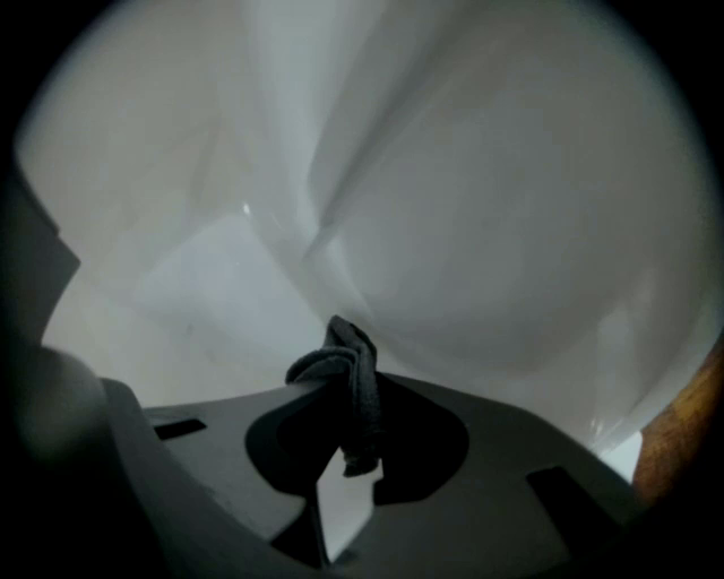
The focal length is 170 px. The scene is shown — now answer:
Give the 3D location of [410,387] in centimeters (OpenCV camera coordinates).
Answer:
(2.4, 4.8, 7.6)

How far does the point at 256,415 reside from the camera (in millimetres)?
48

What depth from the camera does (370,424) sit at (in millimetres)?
75

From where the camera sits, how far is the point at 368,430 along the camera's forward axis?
7.3 centimetres

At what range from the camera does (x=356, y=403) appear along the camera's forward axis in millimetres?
83

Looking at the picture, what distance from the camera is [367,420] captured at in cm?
7.6

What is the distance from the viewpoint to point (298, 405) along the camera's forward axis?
62 mm

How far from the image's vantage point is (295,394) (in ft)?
0.23

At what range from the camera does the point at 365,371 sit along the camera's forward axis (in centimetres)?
9.6

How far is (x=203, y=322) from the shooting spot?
0.308 ft

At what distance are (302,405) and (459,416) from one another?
0.06 metres

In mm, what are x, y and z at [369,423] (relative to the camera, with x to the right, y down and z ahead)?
(4, 70, 75)

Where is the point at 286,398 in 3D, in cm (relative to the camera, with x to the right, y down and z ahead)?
(-3.3, 4.8, 6.4)

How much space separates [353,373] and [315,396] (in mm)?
29
